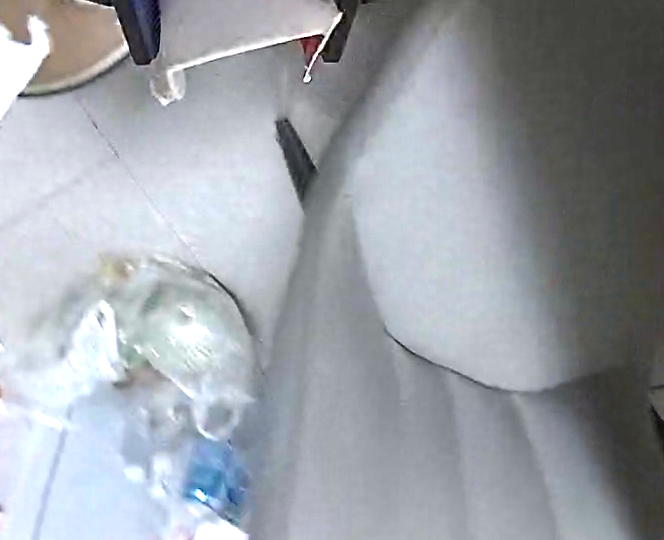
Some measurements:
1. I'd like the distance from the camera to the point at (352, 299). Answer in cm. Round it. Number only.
42
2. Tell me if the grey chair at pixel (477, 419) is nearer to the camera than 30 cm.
No
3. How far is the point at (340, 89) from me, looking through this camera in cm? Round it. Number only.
84
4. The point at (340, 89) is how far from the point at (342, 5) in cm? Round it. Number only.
78
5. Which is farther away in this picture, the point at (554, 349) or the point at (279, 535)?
point at (554, 349)
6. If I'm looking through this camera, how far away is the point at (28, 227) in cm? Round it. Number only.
91
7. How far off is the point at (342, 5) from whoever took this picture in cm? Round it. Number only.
9
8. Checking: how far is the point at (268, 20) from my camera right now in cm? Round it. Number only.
9
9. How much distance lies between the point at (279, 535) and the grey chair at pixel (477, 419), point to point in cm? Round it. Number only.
32
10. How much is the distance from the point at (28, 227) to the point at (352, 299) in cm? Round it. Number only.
71
